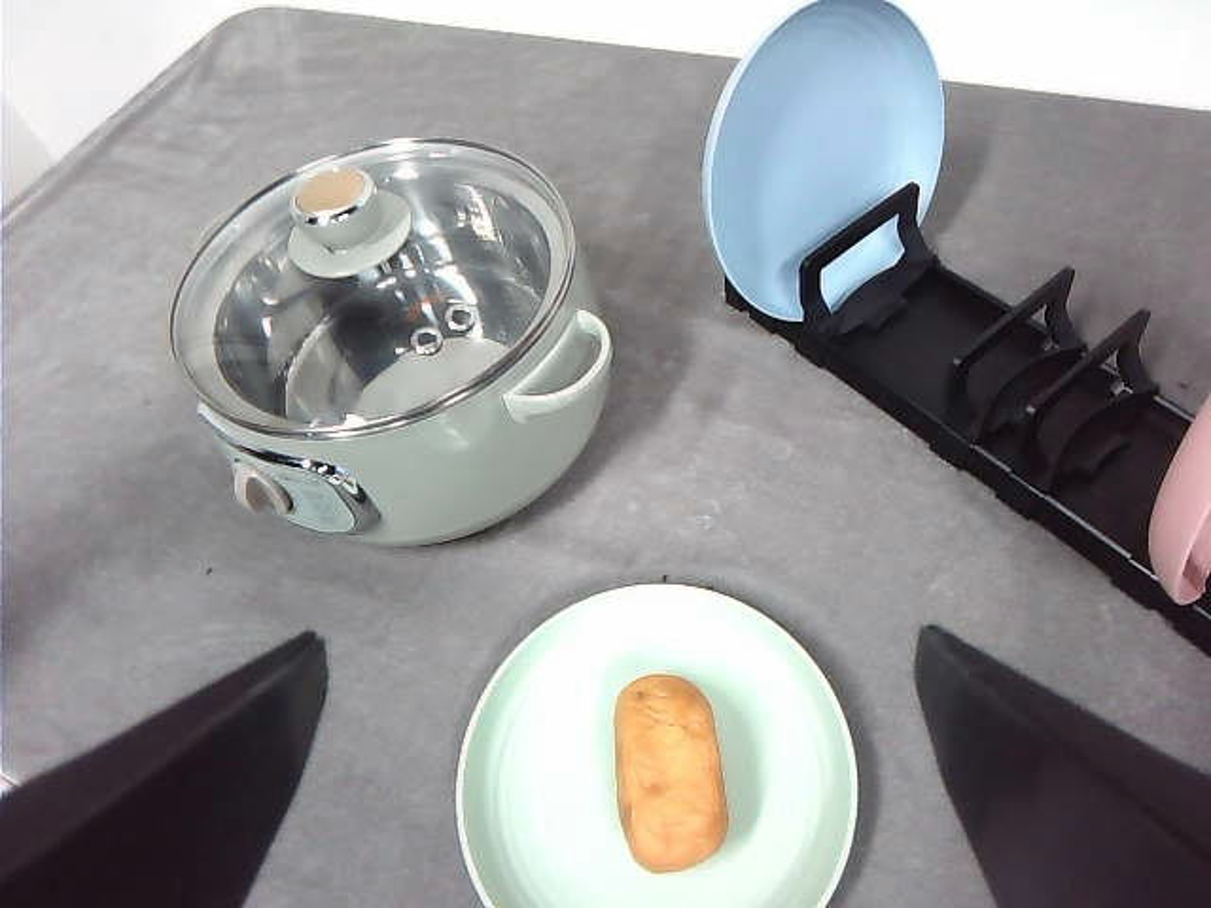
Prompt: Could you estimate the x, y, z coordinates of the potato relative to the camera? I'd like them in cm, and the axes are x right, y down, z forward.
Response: 2.1, 13.8, 40.3

